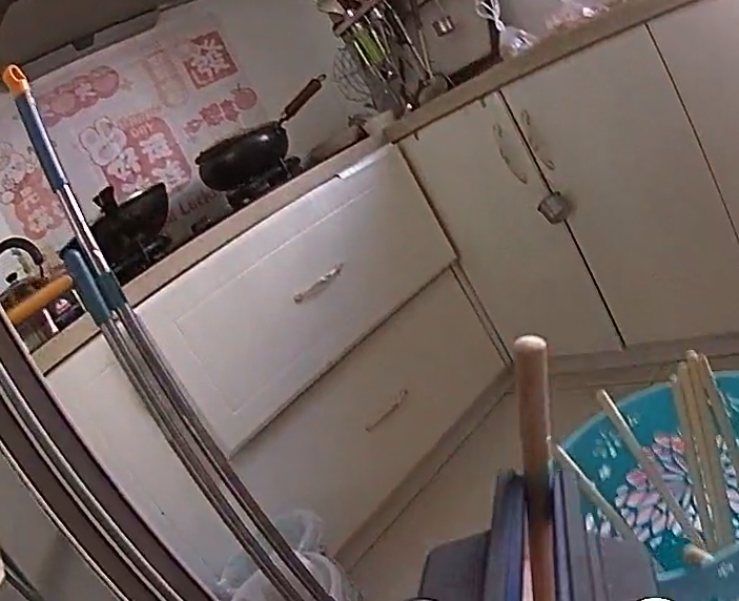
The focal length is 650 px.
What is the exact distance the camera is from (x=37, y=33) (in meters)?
1.466

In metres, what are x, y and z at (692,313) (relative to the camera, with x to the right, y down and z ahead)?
(0.685, 0.024, 1.260)

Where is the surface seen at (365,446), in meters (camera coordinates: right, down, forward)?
(-0.016, 0.327, 1.445)

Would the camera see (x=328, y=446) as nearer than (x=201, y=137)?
Yes

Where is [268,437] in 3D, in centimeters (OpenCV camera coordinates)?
(-21.5, 27.5, 130.3)

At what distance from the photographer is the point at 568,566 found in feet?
0.295

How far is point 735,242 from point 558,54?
1.682 feet

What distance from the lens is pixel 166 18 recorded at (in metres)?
1.880

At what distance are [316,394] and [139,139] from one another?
98.4cm

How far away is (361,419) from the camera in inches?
57.04

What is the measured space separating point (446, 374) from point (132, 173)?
1.065 meters

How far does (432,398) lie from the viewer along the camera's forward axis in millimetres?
1581

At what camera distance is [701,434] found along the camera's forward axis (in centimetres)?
27.5

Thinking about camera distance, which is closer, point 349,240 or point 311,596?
point 311,596

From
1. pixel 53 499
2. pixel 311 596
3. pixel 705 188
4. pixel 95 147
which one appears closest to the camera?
pixel 53 499

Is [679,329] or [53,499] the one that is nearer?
[53,499]

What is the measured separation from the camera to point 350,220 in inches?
57.89

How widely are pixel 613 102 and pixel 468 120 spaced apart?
36.4cm

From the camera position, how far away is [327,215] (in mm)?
1437

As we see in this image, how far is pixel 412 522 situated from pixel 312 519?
0.371 meters

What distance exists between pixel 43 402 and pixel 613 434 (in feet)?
1.511

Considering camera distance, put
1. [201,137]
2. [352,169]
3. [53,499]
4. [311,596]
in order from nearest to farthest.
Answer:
1. [53,499]
2. [311,596]
3. [352,169]
4. [201,137]

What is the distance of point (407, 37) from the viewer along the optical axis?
1.898 metres
